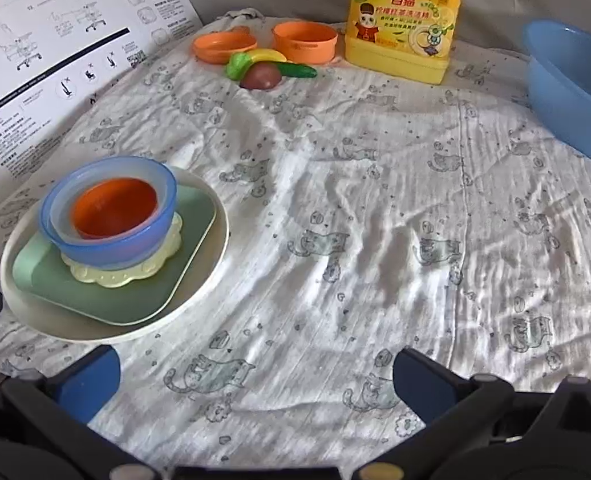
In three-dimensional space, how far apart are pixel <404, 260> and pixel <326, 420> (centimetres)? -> 14.3 cm
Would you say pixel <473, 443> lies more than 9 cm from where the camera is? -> no
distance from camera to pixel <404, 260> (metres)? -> 0.323 m
